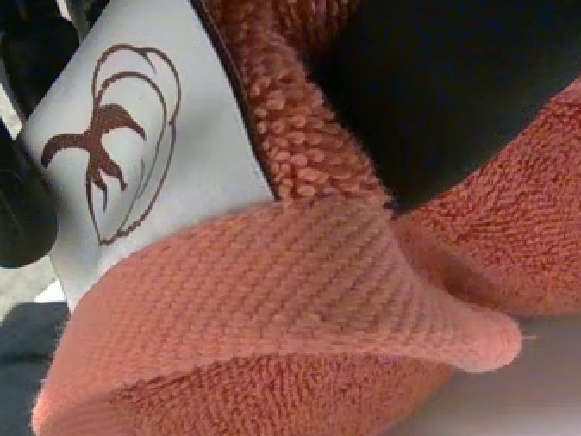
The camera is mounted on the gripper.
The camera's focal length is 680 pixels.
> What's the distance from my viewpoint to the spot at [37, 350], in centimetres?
Around 32.7 cm.
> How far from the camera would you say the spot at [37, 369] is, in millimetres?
Looks like 323 mm.
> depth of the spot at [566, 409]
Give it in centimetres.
About 20.3 cm from the camera.
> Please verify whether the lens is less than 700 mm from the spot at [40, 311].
Yes.
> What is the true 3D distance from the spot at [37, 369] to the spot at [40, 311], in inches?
They're about 1.2 in apart.
